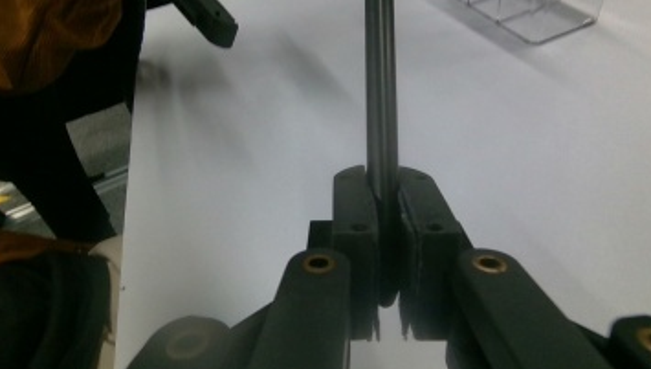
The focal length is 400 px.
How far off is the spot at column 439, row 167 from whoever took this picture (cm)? Approximately 22.2 cm.
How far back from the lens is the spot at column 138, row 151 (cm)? Maybe 29.8 cm.
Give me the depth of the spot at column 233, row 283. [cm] It's roughly 20.2 cm from the lens.
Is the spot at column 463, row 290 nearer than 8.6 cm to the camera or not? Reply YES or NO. YES.
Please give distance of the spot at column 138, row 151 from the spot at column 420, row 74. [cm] Straight line: 21.4 cm.
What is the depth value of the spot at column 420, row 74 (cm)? Roughly 28.4 cm from the viewpoint.
